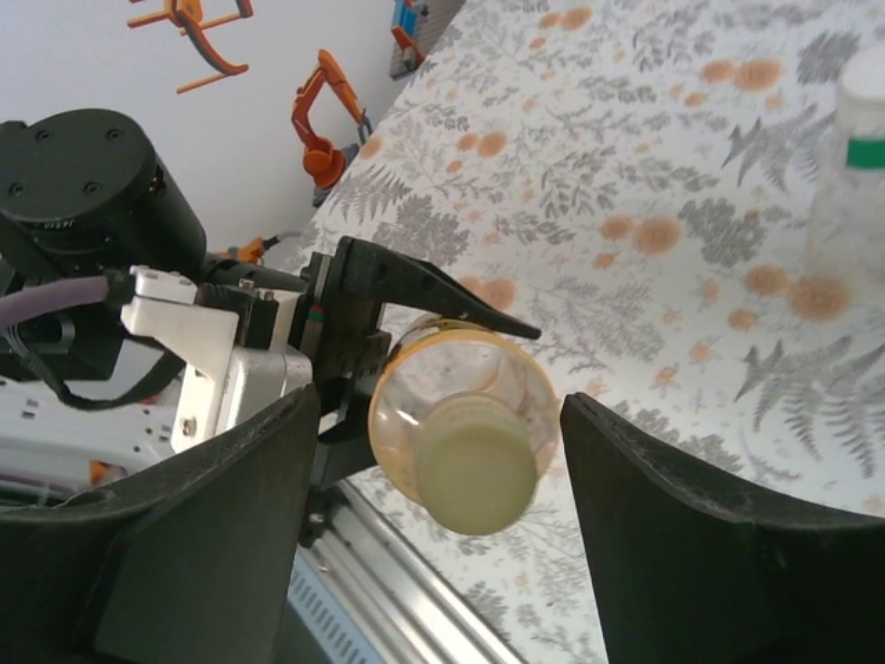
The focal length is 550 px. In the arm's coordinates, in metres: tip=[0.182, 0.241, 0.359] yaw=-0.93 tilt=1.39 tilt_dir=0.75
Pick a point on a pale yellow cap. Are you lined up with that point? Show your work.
Pale yellow cap: at (477, 477)
Spot straight below the gripper: (441, 401)
Gap right in the image ≈ 0.009 m
Gap up in the image ≈ -0.022 m
Image right, in the arm's axes = (cos(yaw), sin(yaw)) = (cos(-0.93), sin(-0.93)) = (0.598, -0.802)
Image up, in the arm's axes = (-sin(yaw), cos(yaw)) = (0.802, 0.598)
Move = gap right × image right + gap up × image up = 0.009 × (0.598, -0.802) + (-0.022) × (0.802, 0.598) = (-0.012, -0.020) m
New position = tip + move = (0.182, 0.241) + (-0.012, -0.020) = (0.170, 0.221) m
Distance to move = √((-0.012)² + (-0.020)²) = 0.023 m
Lined up (within 0.02 m)? 0.023 ≥ 0.02, so no
